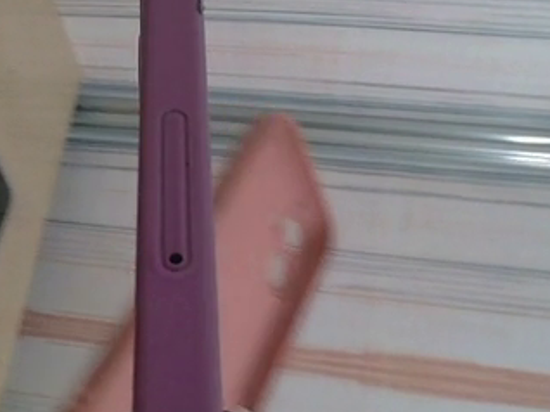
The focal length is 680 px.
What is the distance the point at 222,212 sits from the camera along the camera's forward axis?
22.4 centimetres

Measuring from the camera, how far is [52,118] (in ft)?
2.150

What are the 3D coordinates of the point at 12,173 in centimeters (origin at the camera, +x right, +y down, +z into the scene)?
(-23.3, -2.9, 57.4)

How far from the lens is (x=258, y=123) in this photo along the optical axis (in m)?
0.242

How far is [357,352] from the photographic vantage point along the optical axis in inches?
27.21

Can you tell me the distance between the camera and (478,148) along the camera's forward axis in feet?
2.515

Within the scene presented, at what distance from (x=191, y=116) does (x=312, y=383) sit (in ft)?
2.056

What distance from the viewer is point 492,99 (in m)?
0.725

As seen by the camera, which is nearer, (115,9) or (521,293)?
(115,9)

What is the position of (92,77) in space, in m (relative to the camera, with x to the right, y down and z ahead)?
(-0.206, -0.146, 0.742)

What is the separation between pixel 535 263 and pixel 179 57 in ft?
2.324

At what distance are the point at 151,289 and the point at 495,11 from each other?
60.3 cm

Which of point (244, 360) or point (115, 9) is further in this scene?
point (115, 9)

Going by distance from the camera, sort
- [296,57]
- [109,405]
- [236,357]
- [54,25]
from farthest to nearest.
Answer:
[296,57] > [54,25] > [236,357] > [109,405]

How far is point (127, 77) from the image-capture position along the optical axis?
741 mm

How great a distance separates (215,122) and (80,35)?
17.8 cm

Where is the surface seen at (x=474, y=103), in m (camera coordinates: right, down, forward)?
(0.201, -0.105, 0.733)

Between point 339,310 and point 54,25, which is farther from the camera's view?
point 339,310

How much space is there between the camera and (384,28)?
2.102 feet

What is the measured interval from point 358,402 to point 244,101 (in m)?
0.338

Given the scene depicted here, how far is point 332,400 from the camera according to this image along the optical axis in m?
0.671

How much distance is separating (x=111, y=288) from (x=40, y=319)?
0.083 meters

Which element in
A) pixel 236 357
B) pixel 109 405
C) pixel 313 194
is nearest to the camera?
pixel 109 405
